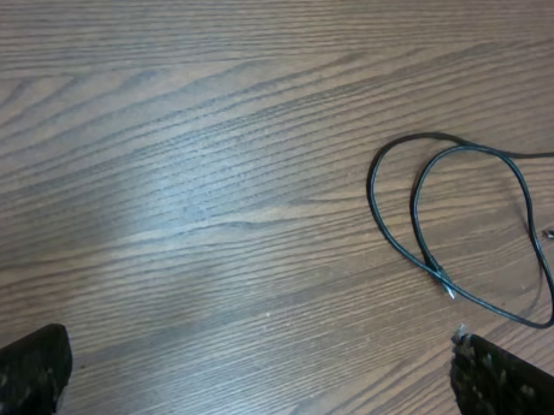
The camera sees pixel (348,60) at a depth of 35.5 cm.
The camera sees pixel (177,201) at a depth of 29.5 cm.
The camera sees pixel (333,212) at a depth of 34.1 cm.
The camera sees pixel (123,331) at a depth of 27.6 cm.
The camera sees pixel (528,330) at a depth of 41.6 cm.
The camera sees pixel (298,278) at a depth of 32.6 cm.
